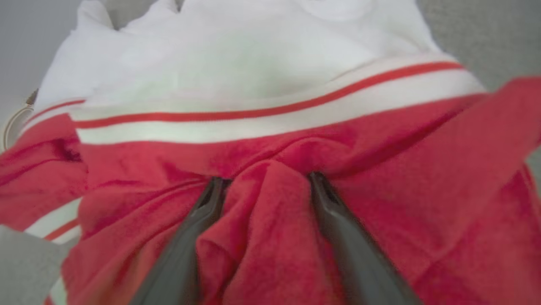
Operator: Tell me the distance from the viewpoint to pixel [479, 43]. (in cm) Return JSON.
Robot: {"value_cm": 12.7}
Operator: Tell me the distance from the viewpoint to pixel [89, 72]. (in cm) Return JSON.
Robot: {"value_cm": 13.4}
Operator: Tell me the distance from the viewpoint to pixel [493, 38]. (in cm) Return JSON.
Robot: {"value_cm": 12.9}
Operator: Tell me the distance from the viewpoint to pixel [335, 207]. (in cm) Return JSON.
Robot: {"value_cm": 8.0}
Operator: Tell me the distance from the viewpoint to pixel [96, 77]. (in cm) Return JSON.
Robot: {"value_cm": 13.2}
